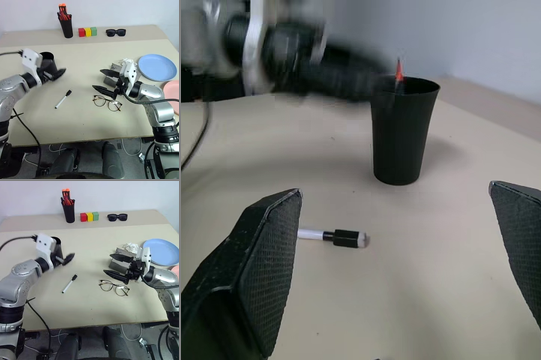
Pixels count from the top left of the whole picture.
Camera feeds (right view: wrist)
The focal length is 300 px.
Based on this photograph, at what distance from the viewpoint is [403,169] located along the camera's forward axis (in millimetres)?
357

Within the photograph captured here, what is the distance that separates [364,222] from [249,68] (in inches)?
6.97

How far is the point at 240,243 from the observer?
6.6 centimetres

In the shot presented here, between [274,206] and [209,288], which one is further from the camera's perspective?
[274,206]

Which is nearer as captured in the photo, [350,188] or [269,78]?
[269,78]

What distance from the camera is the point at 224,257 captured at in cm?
6.3

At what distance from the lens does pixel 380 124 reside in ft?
1.09

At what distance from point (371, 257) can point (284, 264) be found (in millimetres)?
189

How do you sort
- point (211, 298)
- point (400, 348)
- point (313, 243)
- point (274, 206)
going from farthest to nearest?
point (313, 243) → point (400, 348) → point (274, 206) → point (211, 298)

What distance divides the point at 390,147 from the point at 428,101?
0.07 metres

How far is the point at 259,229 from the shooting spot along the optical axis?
69 millimetres

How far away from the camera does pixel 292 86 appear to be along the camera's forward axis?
251mm

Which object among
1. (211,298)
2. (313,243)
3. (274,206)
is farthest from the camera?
(313,243)

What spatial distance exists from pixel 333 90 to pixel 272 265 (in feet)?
0.63

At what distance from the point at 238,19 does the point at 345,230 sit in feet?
0.68

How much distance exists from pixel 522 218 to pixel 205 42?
0.28 meters

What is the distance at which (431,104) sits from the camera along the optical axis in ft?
1.07

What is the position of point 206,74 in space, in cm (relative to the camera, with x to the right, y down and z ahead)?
(-14.2, -9.8, 27.2)

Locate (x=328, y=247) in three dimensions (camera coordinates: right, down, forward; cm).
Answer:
(-3.0, 6.2, 27.4)

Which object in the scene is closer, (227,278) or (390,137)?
(227,278)

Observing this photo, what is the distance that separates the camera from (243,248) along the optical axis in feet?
0.21

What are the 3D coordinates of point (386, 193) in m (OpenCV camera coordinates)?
(0.031, 0.016, 0.350)

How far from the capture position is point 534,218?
0.07 metres
